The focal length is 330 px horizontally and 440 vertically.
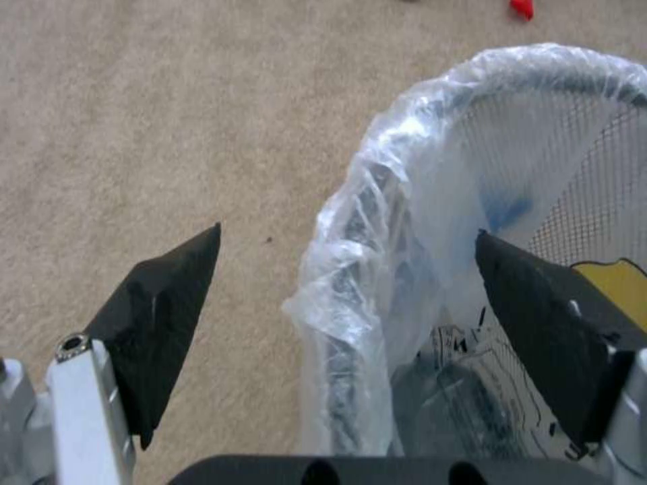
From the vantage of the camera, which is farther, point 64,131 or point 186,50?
point 186,50

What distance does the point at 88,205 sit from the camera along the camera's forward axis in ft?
1.41

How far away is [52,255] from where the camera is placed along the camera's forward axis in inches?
15.46

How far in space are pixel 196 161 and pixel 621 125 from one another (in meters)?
0.46

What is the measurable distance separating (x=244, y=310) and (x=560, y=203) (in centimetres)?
30.9

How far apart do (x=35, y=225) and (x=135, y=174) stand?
124 mm

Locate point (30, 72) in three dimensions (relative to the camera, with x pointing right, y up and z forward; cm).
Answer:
(-48.1, 21.4, 54.1)

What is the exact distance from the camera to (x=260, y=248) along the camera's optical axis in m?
0.42

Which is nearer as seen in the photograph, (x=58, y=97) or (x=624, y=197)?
(x=624, y=197)

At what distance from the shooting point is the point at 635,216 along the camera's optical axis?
0.19 meters

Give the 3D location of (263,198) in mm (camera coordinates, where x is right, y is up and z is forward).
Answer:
(-81, 49, 461)

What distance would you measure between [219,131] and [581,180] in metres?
0.46

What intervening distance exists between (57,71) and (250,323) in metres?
0.49

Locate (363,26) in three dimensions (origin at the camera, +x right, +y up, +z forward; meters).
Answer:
(0.084, 0.328, 0.656)

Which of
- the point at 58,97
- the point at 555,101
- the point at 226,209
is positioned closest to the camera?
the point at 555,101

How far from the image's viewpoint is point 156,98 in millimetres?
529

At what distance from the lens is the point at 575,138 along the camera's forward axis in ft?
0.64

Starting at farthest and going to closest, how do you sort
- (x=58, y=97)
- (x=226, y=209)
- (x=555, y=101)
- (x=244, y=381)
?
(x=58, y=97) → (x=226, y=209) → (x=244, y=381) → (x=555, y=101)

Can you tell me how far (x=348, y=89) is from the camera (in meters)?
0.58

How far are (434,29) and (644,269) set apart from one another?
1.895ft

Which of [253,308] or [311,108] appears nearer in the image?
[253,308]

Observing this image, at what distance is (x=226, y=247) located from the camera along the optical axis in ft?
1.37

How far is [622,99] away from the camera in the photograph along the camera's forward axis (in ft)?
0.58
